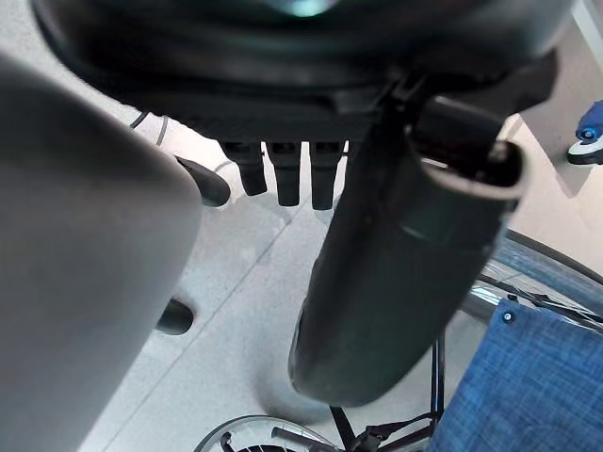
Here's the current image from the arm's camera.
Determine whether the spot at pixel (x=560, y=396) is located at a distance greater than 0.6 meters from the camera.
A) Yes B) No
B
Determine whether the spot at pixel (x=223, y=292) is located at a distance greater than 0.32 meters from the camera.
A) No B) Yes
B
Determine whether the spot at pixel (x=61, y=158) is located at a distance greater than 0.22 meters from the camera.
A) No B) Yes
A
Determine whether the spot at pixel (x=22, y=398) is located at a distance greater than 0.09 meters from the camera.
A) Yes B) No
A
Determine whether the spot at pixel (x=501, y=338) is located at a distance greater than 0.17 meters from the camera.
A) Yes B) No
A
